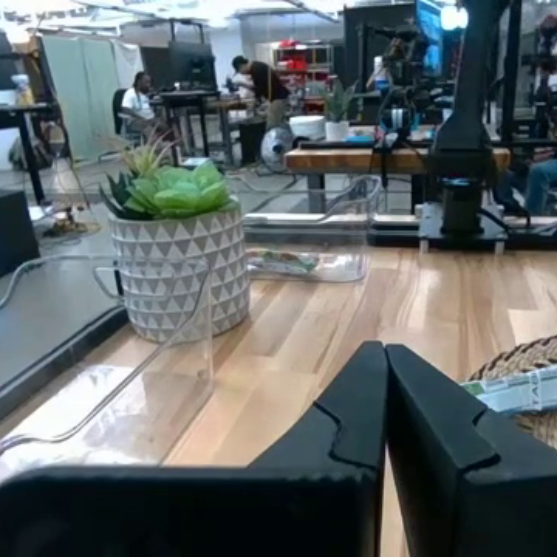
What is the remaining forward travel for the fingers to reach the potted plant at x=175, y=209, in centimeters? Digits only.

36.2

Should you shift left or right to be lined up with the potted plant at x=175, y=209?

left

